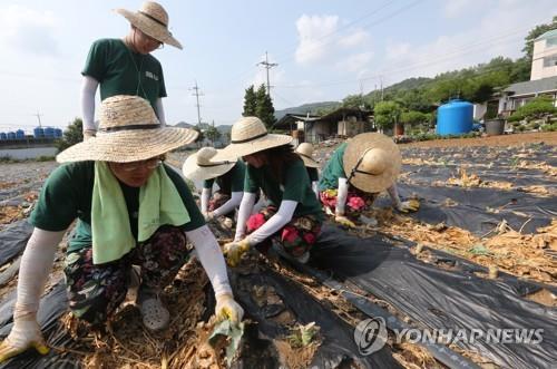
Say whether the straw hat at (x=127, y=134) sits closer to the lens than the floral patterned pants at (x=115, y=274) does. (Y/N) Y
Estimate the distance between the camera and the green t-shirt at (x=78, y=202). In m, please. 1.21
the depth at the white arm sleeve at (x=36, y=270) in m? 1.16
